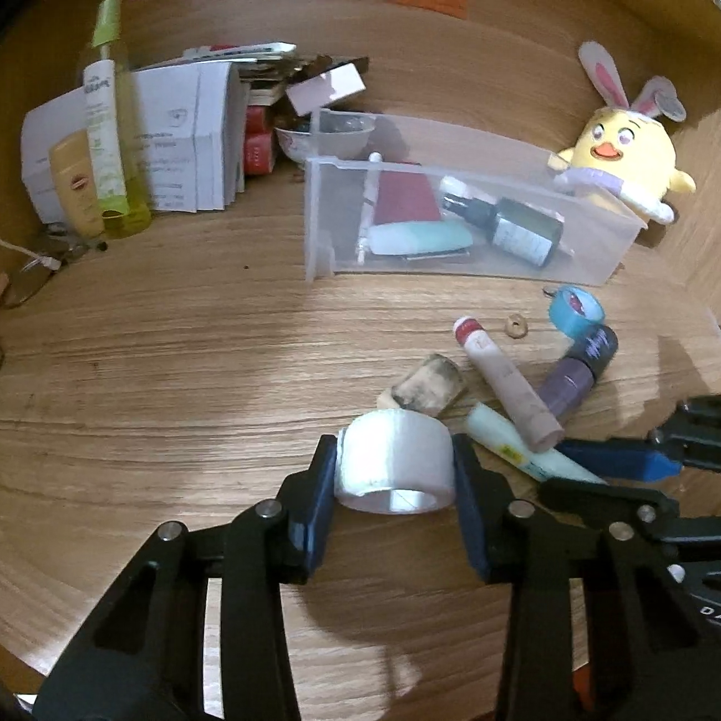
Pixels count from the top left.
Guess how far the wooden desk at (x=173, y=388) is from the lens.
[a] 52 cm
[b] 27 cm
[c] 14 cm
[d] 7 cm

[c]

From this photo, how wide is the white tape roll?
[a] 2 cm
[b] 4 cm

[b]

Which lies at the greater depth: the white tape roll or the small brown bead?
[a] the small brown bead
[b] the white tape roll

[a]

What's the distance from my viewpoint to the bowl?
[a] 6 cm
[b] 3 cm
[c] 26 cm
[d] 12 cm

[c]

How far from the camera would you say the yellow plush chick is?
[a] 17 cm
[b] 29 cm

[b]

